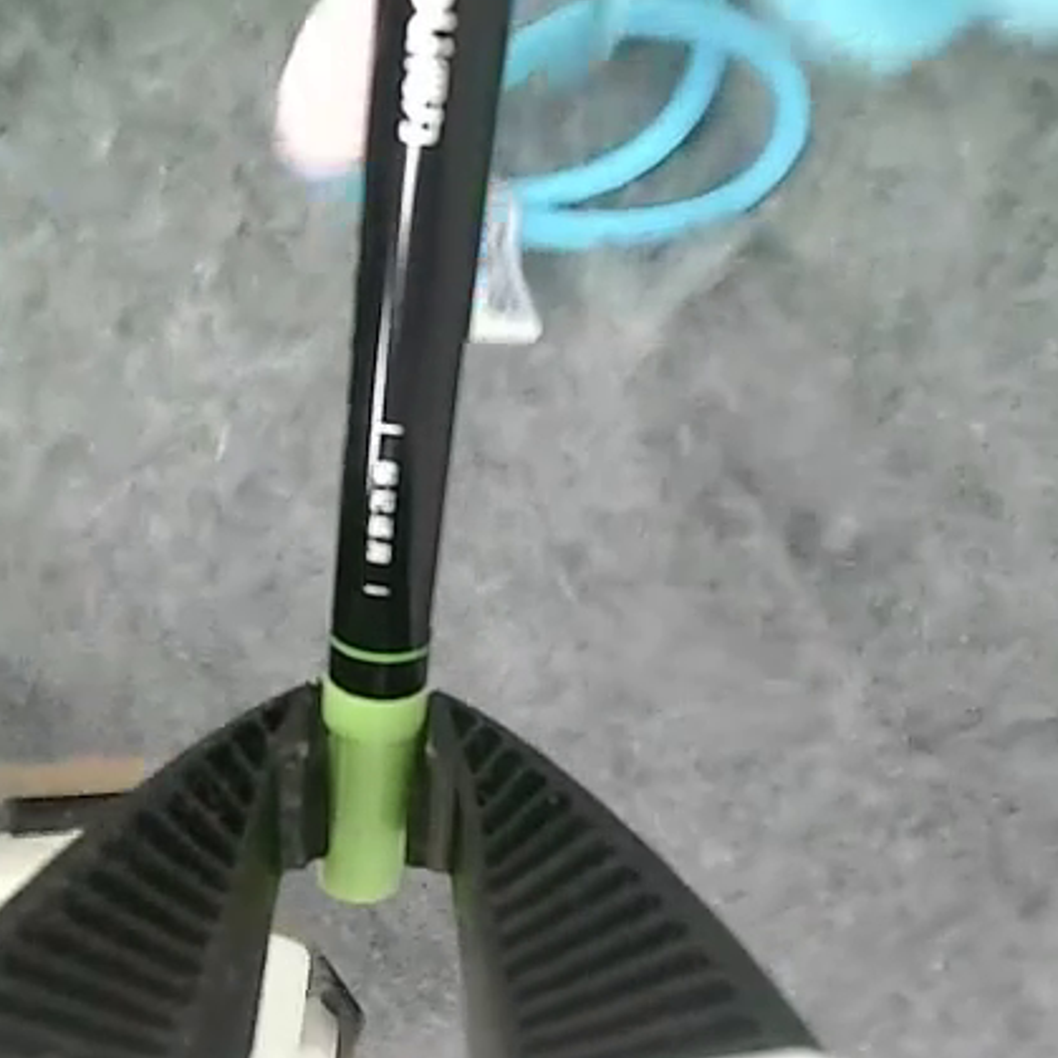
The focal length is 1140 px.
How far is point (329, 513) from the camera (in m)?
0.211
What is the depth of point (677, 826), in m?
0.237
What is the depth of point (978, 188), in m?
0.192
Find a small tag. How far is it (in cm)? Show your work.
Position in the image: (503, 304)
Endpoints: (506, 190), (506, 344)
Span in the image = 344 − 190 = 154 px
Actual span ≈ 2.6 cm
Depth = focal length × actual span / span in the image = 1140 × 2.6 / 154 = 19.2 cm
